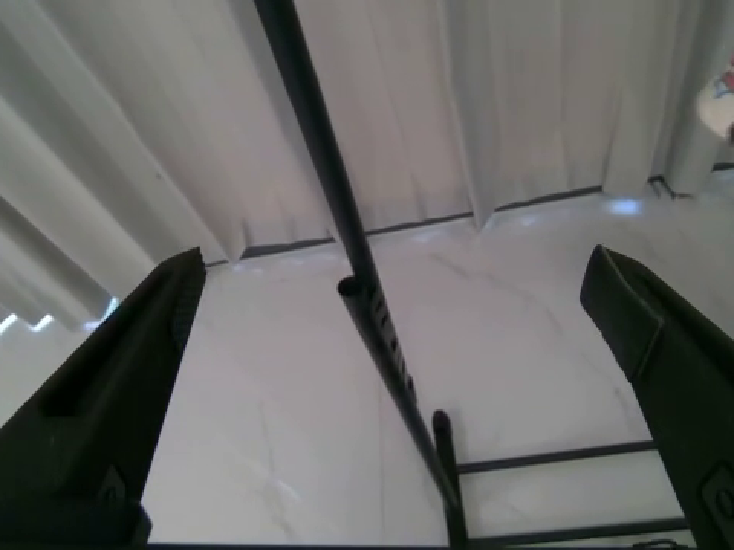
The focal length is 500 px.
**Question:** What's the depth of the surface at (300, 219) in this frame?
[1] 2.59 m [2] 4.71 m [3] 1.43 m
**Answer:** 3

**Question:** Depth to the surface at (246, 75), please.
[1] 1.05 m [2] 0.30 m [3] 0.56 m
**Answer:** 1

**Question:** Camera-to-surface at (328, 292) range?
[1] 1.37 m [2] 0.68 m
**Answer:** 1

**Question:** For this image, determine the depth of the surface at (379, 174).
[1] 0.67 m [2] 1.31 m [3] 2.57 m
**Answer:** 2

